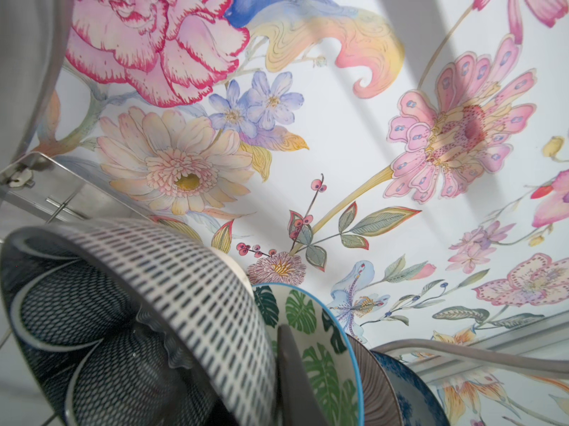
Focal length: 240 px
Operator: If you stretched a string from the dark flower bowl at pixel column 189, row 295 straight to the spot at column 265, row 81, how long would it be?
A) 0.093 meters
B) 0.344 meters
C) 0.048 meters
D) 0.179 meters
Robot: D
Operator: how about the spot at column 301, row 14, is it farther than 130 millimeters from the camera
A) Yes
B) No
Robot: A
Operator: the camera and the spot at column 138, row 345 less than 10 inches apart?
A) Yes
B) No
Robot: A
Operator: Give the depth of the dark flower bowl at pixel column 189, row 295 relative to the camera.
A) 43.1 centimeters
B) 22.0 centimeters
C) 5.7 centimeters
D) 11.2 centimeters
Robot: C
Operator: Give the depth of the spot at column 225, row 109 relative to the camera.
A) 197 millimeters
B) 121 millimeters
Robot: A
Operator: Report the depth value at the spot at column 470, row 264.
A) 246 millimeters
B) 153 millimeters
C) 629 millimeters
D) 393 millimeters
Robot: D
